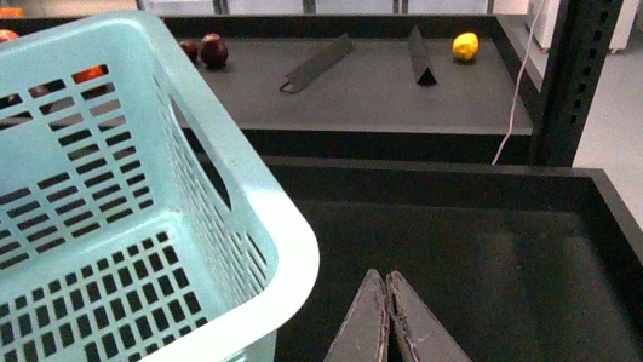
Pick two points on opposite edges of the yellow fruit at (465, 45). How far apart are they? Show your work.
Actual span: about 8.3 cm
Edges: (465, 33), (465, 63)
Span in the image = 63 - 33 = 30 px
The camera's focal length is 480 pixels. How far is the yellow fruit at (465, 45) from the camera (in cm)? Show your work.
Depth = focal length * actual span / span in the image = 480 * 8.3 / 30 = 132.8 cm
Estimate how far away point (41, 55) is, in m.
0.33
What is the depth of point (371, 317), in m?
0.08
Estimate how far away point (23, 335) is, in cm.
39.2
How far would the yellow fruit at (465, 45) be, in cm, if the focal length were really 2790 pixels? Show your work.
Depth = focal length * actual span / span in the image = 2790 * 8.3 / 30 = 771.9 cm
